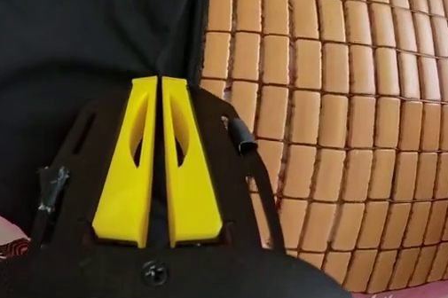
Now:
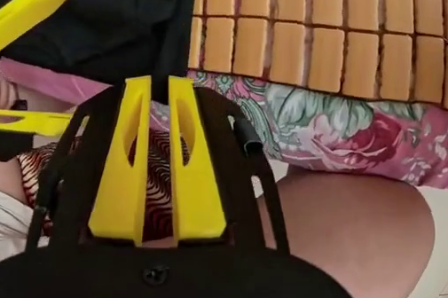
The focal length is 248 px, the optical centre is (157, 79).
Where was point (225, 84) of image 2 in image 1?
hidden
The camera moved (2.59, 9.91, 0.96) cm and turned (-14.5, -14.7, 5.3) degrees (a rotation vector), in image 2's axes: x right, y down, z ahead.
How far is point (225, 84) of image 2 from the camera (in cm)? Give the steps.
Match in image 1: hidden, so can't triangulate
Estimated depth ≈ 15.3 cm
